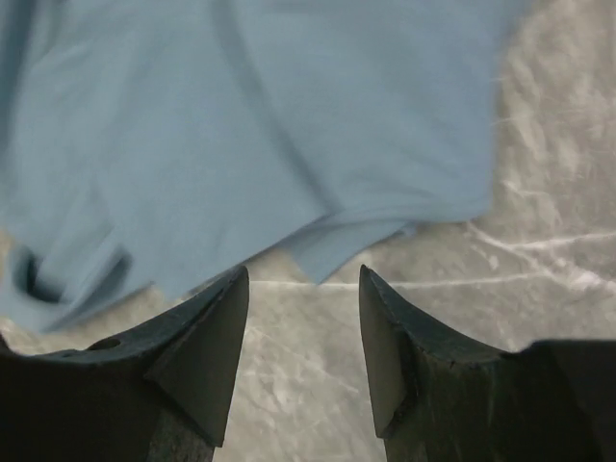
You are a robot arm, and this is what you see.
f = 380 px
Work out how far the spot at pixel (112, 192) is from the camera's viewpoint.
274 mm.
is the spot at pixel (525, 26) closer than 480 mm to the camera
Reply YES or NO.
YES.
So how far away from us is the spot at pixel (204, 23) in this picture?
238 mm.
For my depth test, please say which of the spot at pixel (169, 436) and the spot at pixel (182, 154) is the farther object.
The spot at pixel (182, 154).
